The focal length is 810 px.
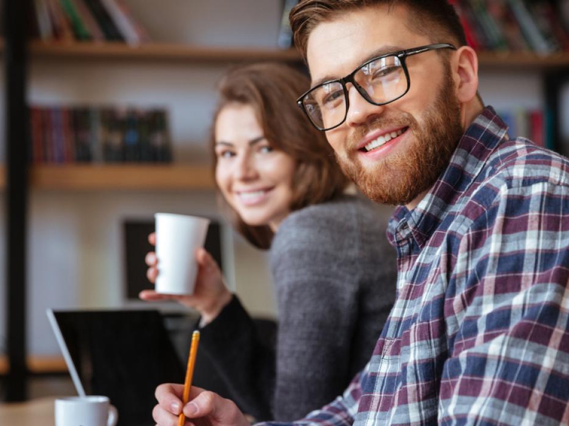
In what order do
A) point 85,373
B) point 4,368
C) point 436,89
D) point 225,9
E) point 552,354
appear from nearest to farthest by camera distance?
point 552,354, point 436,89, point 85,373, point 4,368, point 225,9

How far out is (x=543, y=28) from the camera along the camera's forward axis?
3.40 m

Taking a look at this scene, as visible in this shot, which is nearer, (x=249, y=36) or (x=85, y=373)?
(x=85, y=373)

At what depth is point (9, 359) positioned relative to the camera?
292 centimetres

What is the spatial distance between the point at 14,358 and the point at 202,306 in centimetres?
156

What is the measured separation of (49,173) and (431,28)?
225 cm

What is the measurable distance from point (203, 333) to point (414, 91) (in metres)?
0.83

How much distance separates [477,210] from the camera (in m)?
0.81

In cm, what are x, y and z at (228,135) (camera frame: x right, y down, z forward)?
(-13, -17, 182)

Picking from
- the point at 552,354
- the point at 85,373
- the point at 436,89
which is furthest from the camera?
the point at 85,373

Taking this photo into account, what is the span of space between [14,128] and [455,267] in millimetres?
2508

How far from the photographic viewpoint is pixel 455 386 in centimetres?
76

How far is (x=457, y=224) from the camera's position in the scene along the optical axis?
826 millimetres

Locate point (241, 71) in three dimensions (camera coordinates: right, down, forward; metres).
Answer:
(-0.10, -0.32, 1.81)

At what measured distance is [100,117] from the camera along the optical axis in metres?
3.10

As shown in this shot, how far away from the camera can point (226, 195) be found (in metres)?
1.89

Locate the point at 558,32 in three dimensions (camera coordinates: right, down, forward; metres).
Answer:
(1.14, -0.76, 3.43)

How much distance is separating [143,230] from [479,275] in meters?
2.50

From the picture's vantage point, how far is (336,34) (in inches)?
40.5

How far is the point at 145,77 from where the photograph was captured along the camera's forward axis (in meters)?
3.36

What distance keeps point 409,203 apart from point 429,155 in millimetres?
76

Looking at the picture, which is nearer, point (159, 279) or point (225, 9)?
point (159, 279)

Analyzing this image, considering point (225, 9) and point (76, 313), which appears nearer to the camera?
point (76, 313)
